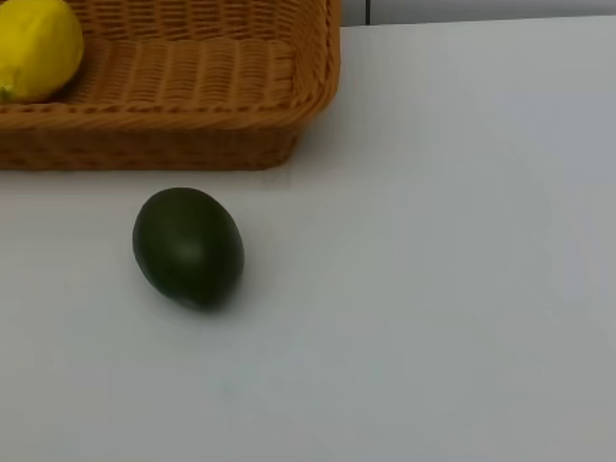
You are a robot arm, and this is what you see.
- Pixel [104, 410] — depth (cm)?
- 44.9 cm
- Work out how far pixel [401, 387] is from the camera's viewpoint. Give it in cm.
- 45.3 cm
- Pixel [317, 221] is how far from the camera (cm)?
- 54.5 cm
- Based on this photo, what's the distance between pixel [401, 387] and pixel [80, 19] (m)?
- 0.440 m
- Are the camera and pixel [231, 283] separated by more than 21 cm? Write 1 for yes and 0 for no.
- 1
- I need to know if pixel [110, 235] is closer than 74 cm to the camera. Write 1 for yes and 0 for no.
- 1
